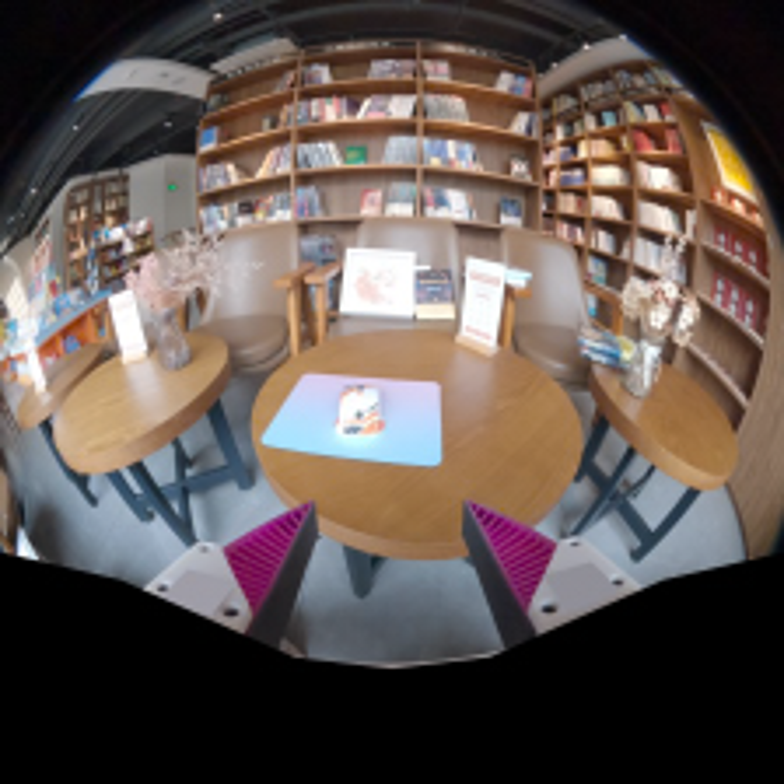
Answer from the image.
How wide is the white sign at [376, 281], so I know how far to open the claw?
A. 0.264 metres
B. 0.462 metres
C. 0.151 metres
A
